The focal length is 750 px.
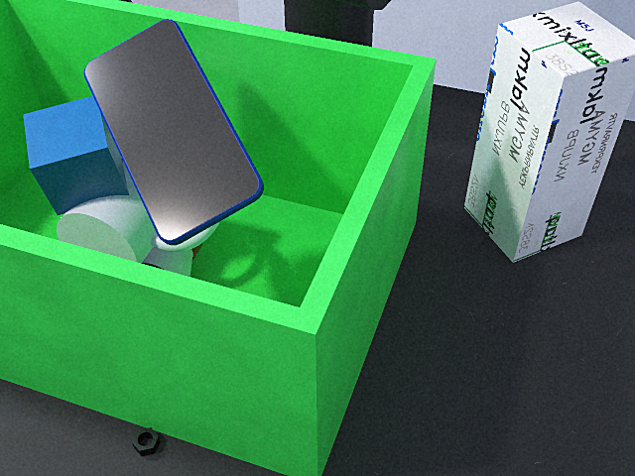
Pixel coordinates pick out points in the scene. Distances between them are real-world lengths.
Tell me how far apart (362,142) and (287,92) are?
0.237ft

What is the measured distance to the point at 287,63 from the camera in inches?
22.63

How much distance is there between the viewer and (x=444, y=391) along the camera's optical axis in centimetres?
54.8

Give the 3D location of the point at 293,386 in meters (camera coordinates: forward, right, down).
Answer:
(0.418, -0.014, 0.083)

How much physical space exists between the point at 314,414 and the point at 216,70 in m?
0.303

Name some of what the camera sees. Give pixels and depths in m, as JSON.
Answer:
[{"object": "box", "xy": [549, 126], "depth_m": 0.529}, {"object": "nut", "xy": [143, 435], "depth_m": 0.520}, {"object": "block", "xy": [73, 154], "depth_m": 0.504}, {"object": "phone", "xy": [173, 133], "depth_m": 0.505}]

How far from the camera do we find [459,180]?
704 mm

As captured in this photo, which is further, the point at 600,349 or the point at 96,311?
the point at 600,349

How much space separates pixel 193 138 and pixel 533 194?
0.262m

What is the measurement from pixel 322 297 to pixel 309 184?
279mm

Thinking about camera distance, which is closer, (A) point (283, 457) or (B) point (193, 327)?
(B) point (193, 327)

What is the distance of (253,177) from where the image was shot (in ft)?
1.586

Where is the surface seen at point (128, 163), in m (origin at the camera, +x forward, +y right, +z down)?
(0.504, -0.128, -0.051)

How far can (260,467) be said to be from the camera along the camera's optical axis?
508 mm

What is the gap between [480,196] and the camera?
64.6cm

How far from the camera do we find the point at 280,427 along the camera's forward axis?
0.459m

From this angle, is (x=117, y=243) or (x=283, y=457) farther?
(x=117, y=243)

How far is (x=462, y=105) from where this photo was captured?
0.785m
